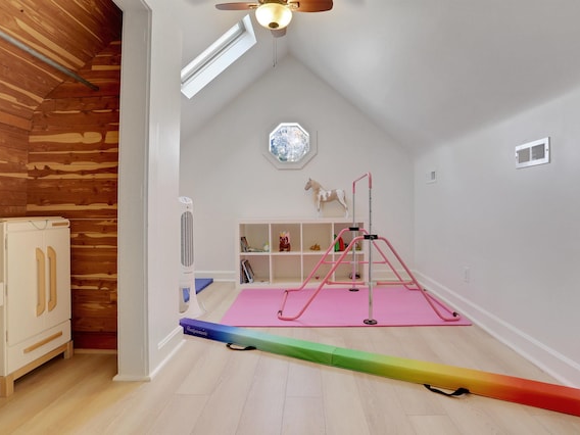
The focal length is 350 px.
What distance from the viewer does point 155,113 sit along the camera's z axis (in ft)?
6.69

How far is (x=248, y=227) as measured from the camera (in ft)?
15.1

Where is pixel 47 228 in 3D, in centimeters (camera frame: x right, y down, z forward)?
(-142, 6, 205)

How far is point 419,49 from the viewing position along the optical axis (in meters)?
2.55

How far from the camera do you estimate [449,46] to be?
228 centimetres

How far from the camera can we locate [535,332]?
2129 mm

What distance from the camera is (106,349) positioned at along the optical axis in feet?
7.55

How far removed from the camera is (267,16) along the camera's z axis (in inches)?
88.8

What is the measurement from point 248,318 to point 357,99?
285 centimetres

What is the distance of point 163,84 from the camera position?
217 centimetres

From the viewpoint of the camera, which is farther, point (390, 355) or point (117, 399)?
point (390, 355)

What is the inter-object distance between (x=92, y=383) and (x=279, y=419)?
107cm

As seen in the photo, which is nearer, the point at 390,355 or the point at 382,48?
the point at 390,355

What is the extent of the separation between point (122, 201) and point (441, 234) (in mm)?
3063

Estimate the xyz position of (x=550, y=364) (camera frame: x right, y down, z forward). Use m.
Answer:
(1.45, 0.81, 1.97)

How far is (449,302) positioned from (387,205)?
1.59 m

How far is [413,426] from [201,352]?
136cm

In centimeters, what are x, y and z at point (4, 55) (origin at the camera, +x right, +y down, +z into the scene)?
(-151, -86, 185)

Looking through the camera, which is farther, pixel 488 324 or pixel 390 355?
pixel 488 324

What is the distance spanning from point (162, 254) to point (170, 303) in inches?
14.5

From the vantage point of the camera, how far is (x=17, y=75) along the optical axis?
201cm

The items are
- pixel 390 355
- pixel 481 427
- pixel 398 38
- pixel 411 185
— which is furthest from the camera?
pixel 411 185

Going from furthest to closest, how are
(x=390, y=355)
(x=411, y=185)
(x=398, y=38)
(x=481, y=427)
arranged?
1. (x=411, y=185)
2. (x=398, y=38)
3. (x=390, y=355)
4. (x=481, y=427)
